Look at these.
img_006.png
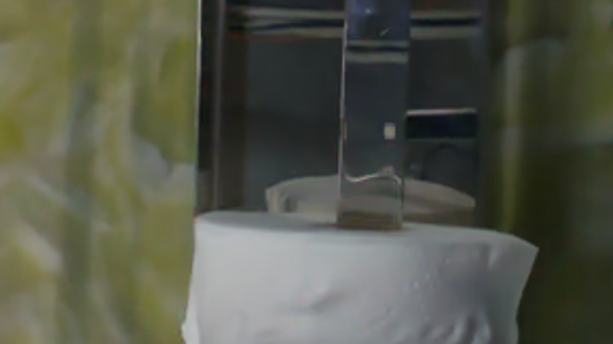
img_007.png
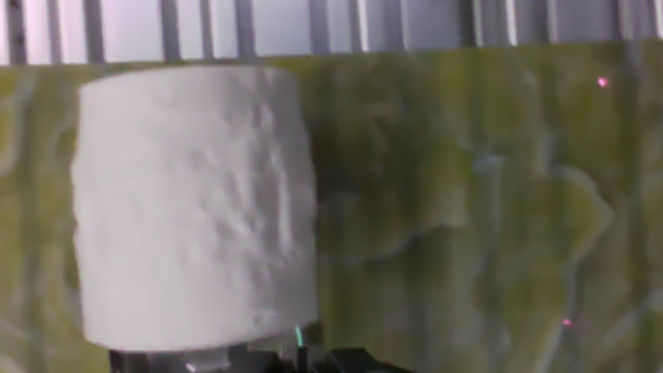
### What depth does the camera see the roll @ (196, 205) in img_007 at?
~30.0 centimeters.

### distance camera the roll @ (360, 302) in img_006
~20.6 centimeters.

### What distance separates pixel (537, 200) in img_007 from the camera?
~42.1 centimeters.

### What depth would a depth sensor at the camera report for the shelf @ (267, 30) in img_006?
~32.9 centimeters.

